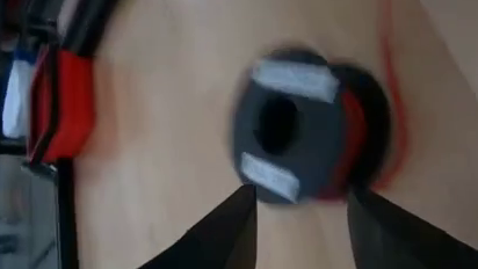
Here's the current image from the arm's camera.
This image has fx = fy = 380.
What's the minimum gripper opening that fits around the spool @ <311, 121>? (in centimetres) Roughly is fine.
7 centimeters
Estimate depth: the spool @ <311, 121>. (in centimetres) Roughly is fine.
15 centimeters
